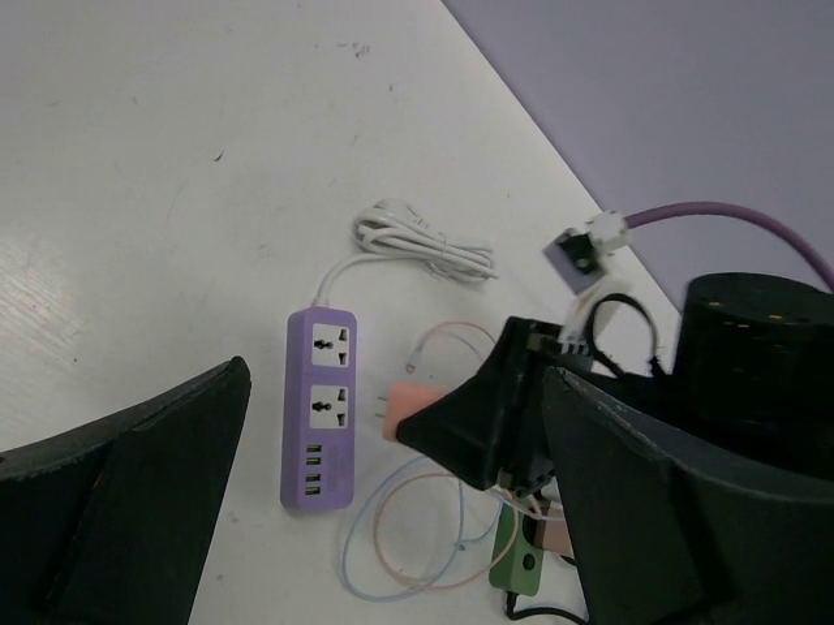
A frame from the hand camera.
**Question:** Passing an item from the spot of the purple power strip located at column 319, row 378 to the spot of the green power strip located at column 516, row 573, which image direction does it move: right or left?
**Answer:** right

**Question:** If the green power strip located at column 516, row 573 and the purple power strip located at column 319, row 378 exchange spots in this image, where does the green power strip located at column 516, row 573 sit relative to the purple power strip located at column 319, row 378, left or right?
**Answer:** left

